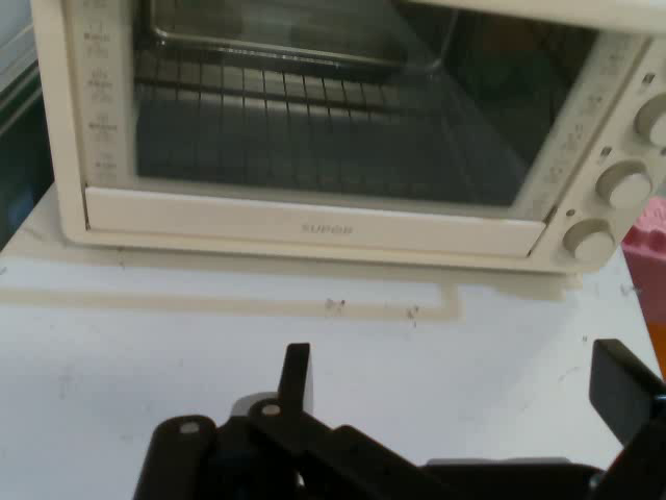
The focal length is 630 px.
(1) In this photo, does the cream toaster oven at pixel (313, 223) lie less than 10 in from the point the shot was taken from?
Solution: nope
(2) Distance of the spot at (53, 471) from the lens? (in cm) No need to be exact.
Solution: about 38 cm
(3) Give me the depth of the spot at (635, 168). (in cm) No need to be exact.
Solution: about 47 cm
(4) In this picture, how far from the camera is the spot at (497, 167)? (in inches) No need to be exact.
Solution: about 19 in
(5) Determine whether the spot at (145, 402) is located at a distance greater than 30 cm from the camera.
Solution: yep
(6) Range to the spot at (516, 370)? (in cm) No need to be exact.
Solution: about 50 cm
